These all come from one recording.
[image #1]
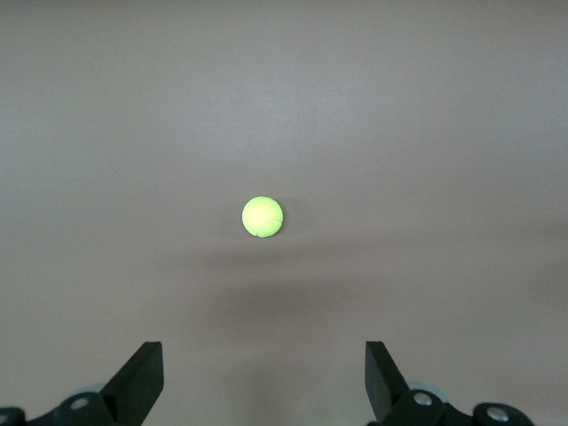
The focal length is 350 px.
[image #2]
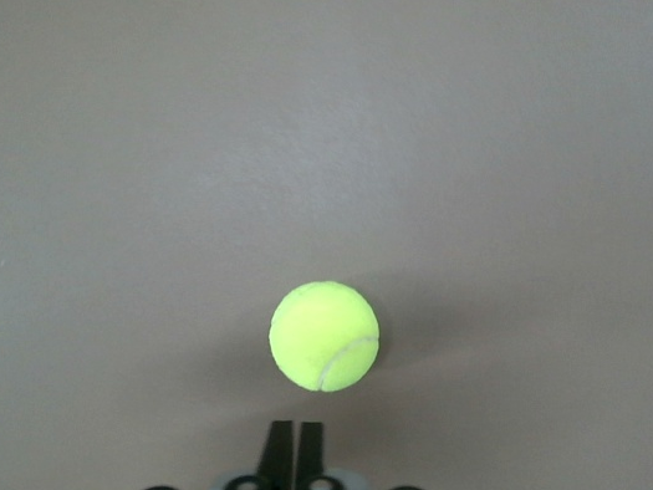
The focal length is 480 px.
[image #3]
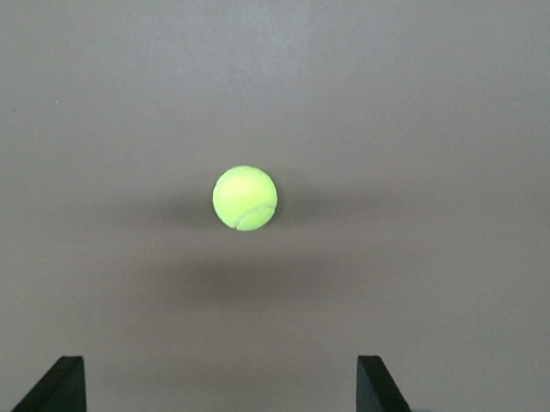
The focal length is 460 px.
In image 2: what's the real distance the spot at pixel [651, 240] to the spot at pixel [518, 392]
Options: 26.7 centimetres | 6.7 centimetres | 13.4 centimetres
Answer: 13.4 centimetres
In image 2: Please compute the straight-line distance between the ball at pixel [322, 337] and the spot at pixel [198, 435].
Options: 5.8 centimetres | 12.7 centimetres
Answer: 12.7 centimetres
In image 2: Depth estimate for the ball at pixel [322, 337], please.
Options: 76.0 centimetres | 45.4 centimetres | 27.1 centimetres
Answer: 27.1 centimetres
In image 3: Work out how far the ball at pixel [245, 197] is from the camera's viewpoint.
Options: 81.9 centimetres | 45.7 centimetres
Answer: 45.7 centimetres
